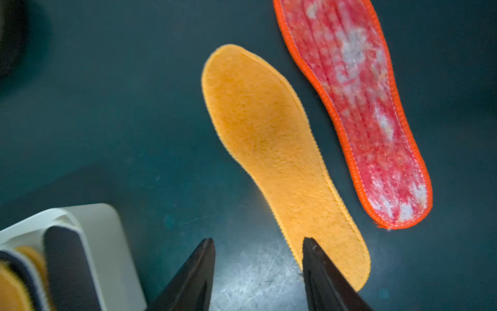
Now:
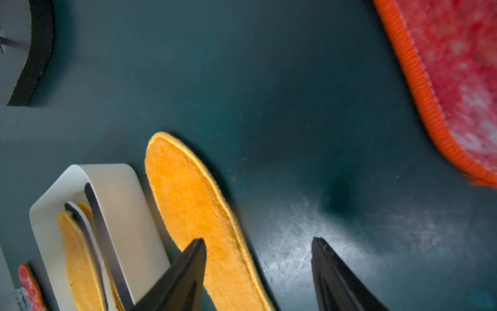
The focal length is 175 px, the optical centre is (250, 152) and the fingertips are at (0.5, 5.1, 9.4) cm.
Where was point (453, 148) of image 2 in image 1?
[369, 208]
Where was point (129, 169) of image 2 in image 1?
[112, 211]
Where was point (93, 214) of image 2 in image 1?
[48, 262]
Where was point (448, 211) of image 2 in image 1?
[367, 242]
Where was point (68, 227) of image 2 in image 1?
[3, 282]
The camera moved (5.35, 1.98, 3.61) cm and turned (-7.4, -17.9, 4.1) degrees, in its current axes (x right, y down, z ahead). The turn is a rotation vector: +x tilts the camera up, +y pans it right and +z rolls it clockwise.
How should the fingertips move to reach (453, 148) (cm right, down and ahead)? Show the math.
In image 1: (369, 208)
Lens distortion: small, but non-square pixels can throw off triangulation
Depth: about 8.0 cm
Right of the camera = (x - centre x) * depth / focal length = (453 - 250) * 8.0 / 175 = 9.3 cm
Down from the camera = (y - centre y) * depth / focal length = (148 - 152) * 8.0 / 175 = -0.2 cm
Offset = (right, down, depth) - fingertips = (9.3, -0.2, 8.0) - (0.5, 5.1, 9.4) = (8.8, -5.3, -1.4) cm
Would the fingertips close on that exact spot? no
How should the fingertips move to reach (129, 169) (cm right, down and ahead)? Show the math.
In image 1: (112, 211)
Lens distortion: small
With the camera's turn undone = (112, 211) rotated by (7.4, 17.9, -4.1) degrees = (191, 186)
Shift in x = 191 - 129 = 62 px
Pixels from centre = 191 - 250 = -59 px
Depth = (focal length * move right - pixels from centre * move ahead) / shift = (175 * 5.35 - (-59) * 3.61) / 62 = (936.25 - (-212.99)) / 62 = 1149.24 / 62 = 18.5 cm
Right of the camera = (x - centre x) * depth / focal length = (129 - 250) * 18.5 / 175 = -12.8 cm
Down from the camera = (y - centre y) * depth / focal length = (169 - 152) * 18.5 / 175 = 1.8 cm
Offset = (right, down, depth) - fingertips = (-12.8, 1.8, 18.5) - (0.5, 5.1, 9.4) = (-13.3, -3.3, 9.1) cm
Would the fingertips close on that exact spot? no
